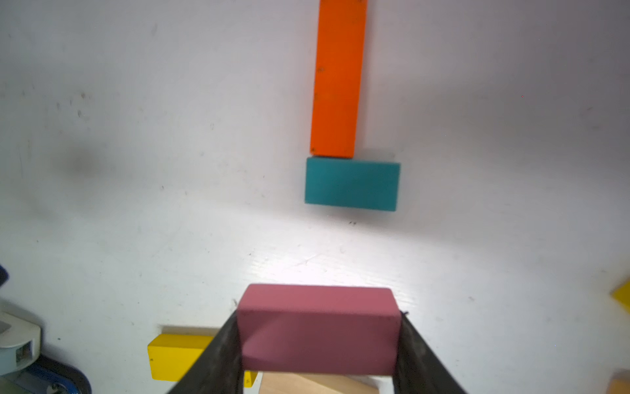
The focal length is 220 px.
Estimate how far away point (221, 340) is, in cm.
7.6
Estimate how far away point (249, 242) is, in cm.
16.8
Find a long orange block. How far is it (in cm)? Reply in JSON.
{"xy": [337, 77], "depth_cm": 13.4}
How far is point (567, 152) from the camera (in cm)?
13.3
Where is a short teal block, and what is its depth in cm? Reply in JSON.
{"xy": [351, 184], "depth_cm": 13.9}
